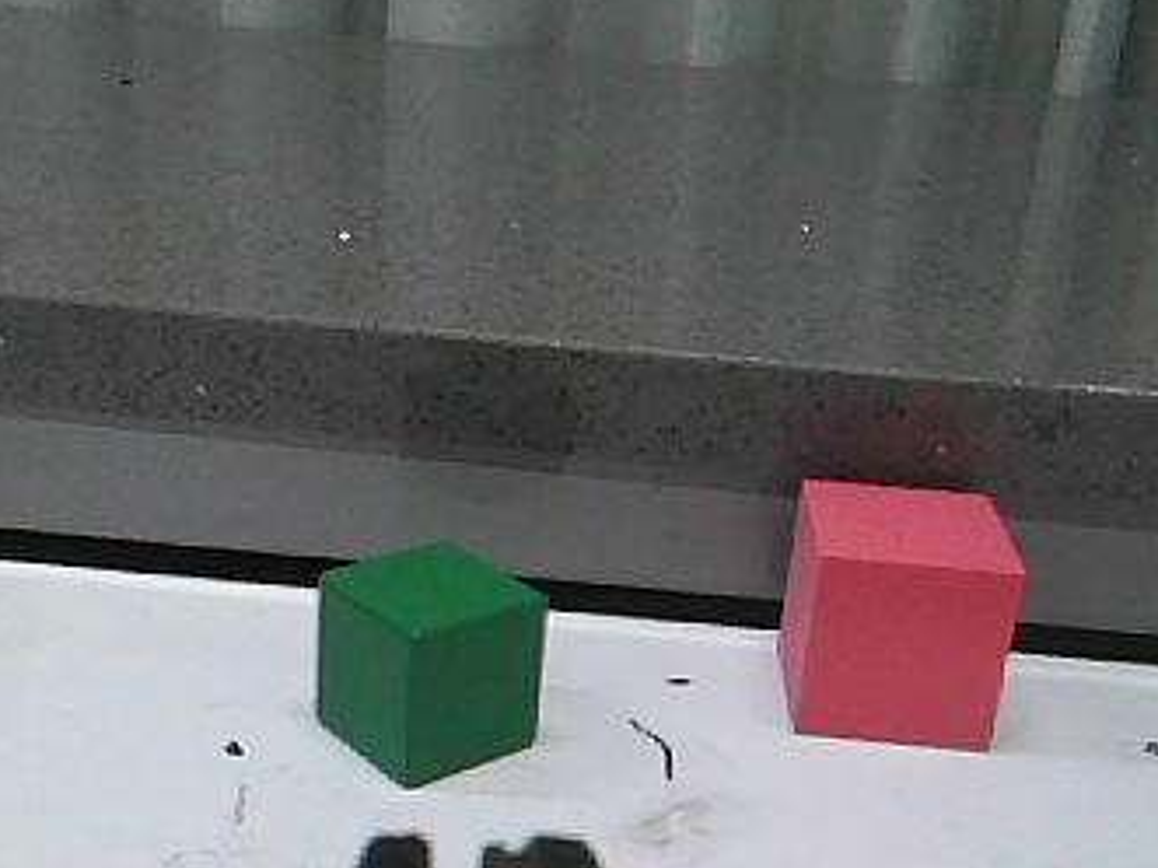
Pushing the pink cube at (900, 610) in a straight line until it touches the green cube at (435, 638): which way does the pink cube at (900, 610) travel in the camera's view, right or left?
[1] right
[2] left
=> 2
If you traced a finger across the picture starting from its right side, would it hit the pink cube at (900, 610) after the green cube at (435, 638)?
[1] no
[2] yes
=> 1
